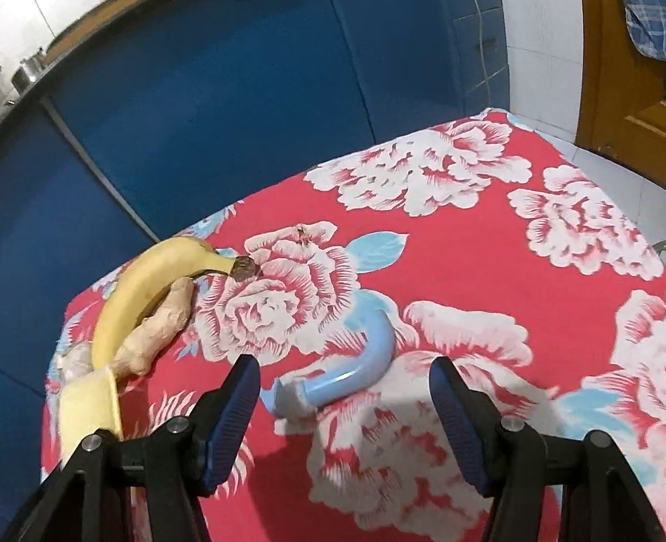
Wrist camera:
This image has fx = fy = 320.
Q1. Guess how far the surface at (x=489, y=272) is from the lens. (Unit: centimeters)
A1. 16.4 cm

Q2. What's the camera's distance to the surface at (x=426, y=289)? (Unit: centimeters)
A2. 17.1 cm

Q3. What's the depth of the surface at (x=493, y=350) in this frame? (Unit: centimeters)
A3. 13.8 cm

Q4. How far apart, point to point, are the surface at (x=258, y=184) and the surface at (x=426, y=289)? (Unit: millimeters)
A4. 431 mm

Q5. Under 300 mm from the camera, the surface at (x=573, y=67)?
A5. no

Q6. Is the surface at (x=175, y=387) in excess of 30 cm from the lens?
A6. no

